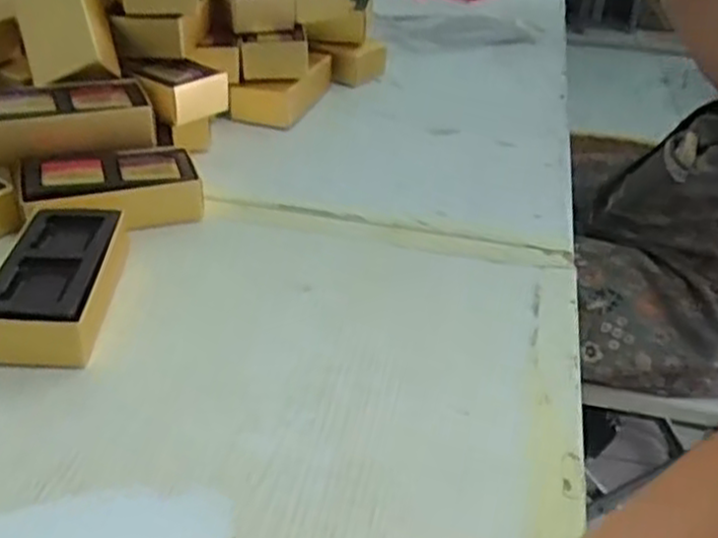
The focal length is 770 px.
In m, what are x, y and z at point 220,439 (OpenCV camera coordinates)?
(-0.067, 0.083, 0.371)

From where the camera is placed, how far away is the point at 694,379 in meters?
0.840

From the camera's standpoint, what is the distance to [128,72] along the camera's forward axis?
0.574 m

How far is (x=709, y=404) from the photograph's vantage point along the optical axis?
86.9 centimetres

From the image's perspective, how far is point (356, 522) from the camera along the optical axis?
333 mm

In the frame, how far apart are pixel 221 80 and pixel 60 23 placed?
0.397ft

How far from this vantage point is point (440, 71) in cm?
80.7

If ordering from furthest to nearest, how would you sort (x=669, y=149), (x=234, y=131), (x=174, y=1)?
(x=669, y=149), (x=234, y=131), (x=174, y=1)

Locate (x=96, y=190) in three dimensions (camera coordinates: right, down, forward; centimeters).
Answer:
(-17.2, -5.1, 50.4)

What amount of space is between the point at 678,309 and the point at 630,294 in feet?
0.161

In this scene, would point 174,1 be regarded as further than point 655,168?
No

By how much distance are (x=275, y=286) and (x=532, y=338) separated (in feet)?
0.518

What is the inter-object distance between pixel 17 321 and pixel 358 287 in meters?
0.196

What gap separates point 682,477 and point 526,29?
0.712 m

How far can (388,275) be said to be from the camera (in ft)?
1.602

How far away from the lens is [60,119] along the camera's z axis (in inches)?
20.19

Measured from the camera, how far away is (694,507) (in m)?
0.295

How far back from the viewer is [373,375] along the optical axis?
41.0cm

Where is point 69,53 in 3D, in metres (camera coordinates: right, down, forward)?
(-0.208, -0.155, 0.554)

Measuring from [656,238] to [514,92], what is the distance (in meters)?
0.276

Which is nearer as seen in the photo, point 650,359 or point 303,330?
point 303,330

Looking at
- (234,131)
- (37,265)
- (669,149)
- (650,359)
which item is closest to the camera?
(37,265)

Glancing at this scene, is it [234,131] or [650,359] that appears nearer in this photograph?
[234,131]
